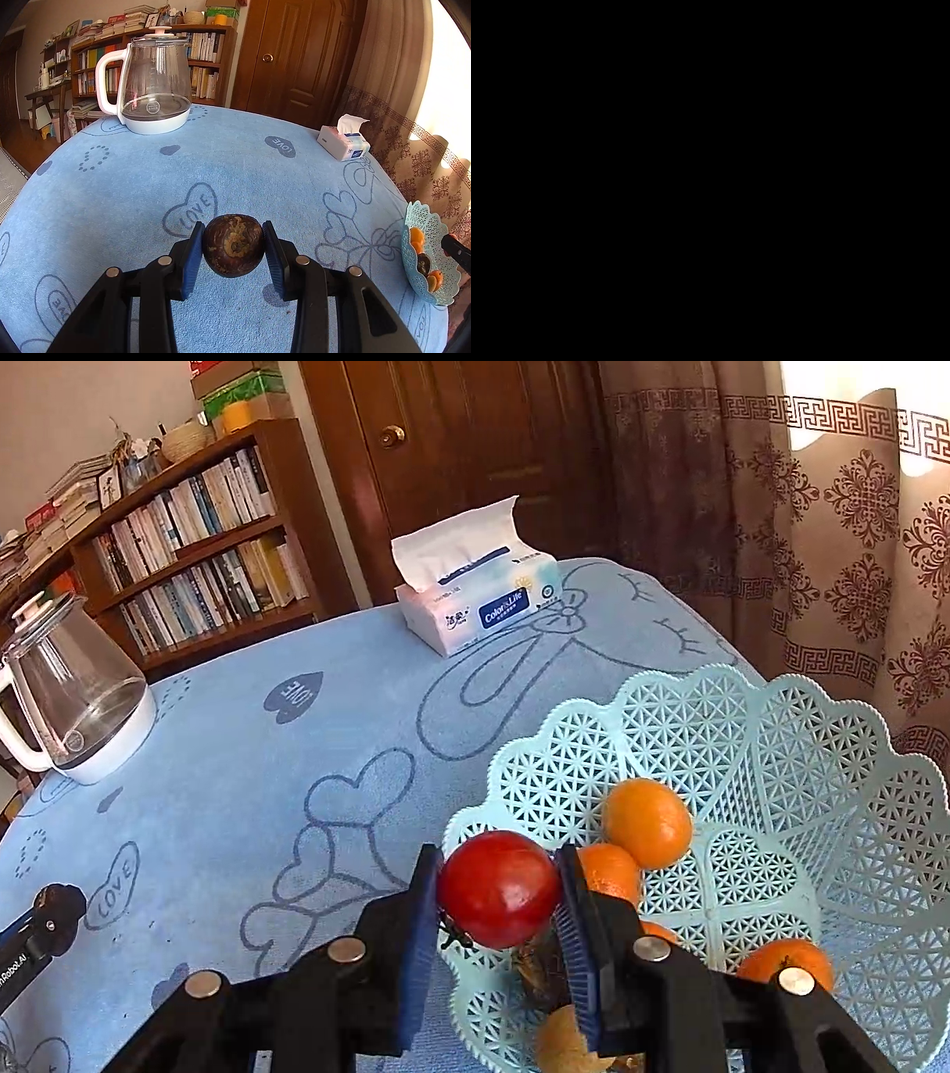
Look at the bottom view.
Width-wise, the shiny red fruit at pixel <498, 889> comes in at 28 mm.
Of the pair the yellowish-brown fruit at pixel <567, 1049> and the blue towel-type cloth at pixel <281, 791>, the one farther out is the blue towel-type cloth.
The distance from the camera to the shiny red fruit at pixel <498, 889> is 104 mm.
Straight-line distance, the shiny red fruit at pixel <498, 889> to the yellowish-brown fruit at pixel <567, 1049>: 62 mm.
